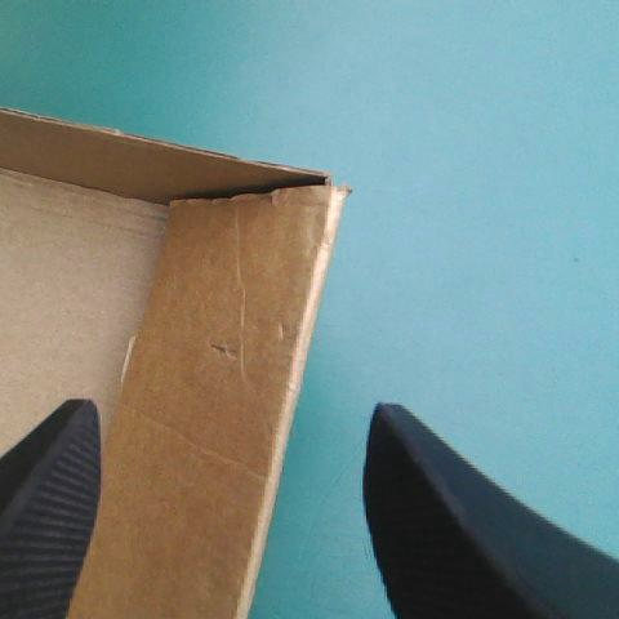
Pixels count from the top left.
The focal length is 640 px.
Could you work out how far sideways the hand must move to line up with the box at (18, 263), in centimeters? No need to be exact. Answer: left: 10 cm
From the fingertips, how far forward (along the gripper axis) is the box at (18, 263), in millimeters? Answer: 177 mm
